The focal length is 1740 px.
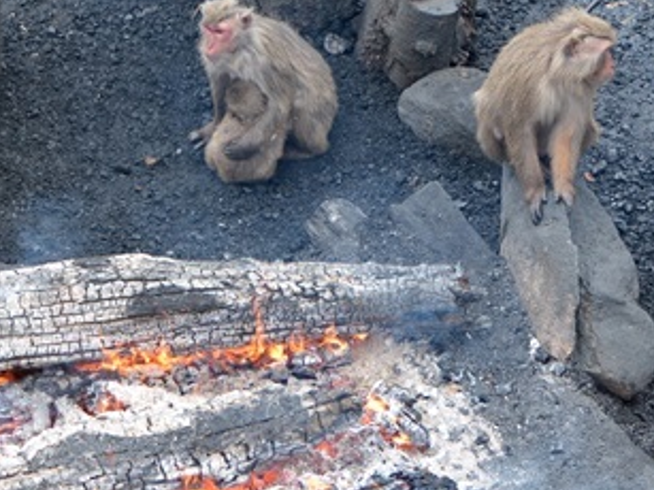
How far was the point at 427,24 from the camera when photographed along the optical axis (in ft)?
31.2

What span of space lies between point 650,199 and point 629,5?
66.0 inches

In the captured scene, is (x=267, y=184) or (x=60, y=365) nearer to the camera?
(x=60, y=365)

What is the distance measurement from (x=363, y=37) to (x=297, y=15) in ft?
1.39

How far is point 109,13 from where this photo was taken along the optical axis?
1048 centimetres

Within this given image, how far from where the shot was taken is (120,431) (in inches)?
278

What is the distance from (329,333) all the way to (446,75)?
2.50 meters

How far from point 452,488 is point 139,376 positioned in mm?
1411

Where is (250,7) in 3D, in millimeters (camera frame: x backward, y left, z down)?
(-9932, 438, -1364)

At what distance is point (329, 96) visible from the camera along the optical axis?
9.49 meters

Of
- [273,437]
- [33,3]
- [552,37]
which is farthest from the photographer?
[33,3]

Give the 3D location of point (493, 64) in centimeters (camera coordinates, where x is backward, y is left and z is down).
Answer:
(-948, -90, -98)

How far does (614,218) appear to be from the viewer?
30.8ft

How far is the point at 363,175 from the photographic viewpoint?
9592 millimetres

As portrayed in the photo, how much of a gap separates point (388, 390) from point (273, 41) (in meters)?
2.49

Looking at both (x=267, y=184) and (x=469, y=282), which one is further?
(x=267, y=184)

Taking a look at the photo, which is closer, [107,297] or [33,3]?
[107,297]

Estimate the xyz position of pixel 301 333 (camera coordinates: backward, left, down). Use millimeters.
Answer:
(-7641, 113, 387)

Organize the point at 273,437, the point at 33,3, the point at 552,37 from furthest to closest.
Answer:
the point at 33,3
the point at 552,37
the point at 273,437

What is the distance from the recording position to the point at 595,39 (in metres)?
8.51

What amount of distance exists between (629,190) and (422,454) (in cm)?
284

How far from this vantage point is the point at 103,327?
7.40m

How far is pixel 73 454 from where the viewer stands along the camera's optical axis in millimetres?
6912
